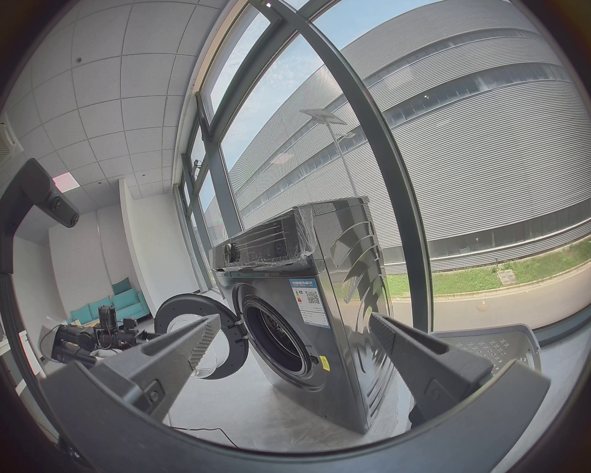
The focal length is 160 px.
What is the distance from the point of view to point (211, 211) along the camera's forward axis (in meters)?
2.561

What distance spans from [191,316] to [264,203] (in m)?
0.978

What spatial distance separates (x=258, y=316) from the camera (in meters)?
0.616

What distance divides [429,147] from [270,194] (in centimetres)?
106.4

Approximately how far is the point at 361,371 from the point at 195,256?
4.660 m

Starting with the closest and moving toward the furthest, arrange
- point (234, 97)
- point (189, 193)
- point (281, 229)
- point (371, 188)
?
1. point (281, 229)
2. point (371, 188)
3. point (234, 97)
4. point (189, 193)

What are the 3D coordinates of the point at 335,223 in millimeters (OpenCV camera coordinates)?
(90, -30, 360)

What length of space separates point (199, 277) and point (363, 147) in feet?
16.121

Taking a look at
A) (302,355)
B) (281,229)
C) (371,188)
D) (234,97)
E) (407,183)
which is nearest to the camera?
(281,229)

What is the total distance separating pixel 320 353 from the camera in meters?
0.337

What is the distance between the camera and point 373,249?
51.2 cm

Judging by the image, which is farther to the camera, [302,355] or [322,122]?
[322,122]

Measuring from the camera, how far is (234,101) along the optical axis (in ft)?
3.929

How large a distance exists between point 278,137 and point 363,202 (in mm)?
851

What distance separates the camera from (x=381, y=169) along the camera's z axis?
51.0cm

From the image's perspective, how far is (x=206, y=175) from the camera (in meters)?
2.414

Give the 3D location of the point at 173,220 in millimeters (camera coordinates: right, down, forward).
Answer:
(-3591, -461, 3957)

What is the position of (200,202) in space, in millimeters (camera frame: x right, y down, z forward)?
(-1984, -701, 2989)

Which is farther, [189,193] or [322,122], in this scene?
[189,193]

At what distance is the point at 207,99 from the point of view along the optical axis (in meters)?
1.603

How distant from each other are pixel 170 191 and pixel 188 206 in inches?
47.13

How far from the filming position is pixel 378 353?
0.430 m

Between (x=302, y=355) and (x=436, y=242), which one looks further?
(x=436, y=242)
